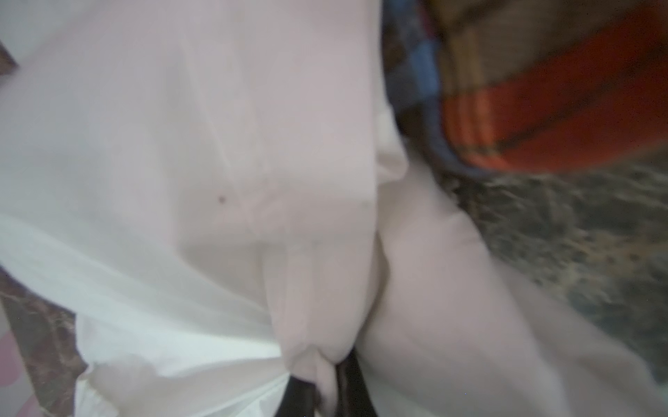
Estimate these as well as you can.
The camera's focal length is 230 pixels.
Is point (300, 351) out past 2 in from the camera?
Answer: yes
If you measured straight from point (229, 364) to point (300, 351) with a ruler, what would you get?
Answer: 2.5 in
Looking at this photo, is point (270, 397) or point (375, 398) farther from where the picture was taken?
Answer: point (270, 397)
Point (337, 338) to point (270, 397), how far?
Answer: 2.5 in
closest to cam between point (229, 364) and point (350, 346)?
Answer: point (350, 346)
